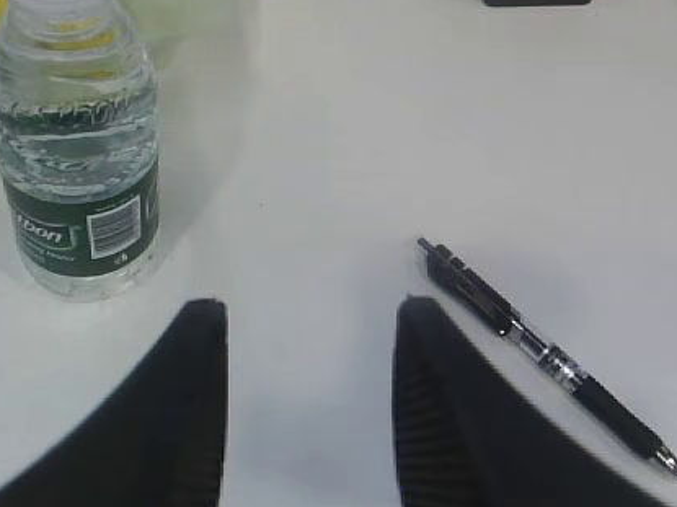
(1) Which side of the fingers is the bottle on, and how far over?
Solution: left 7.3 centimeters
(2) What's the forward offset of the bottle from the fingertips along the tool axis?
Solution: approx. 14.3 centimeters
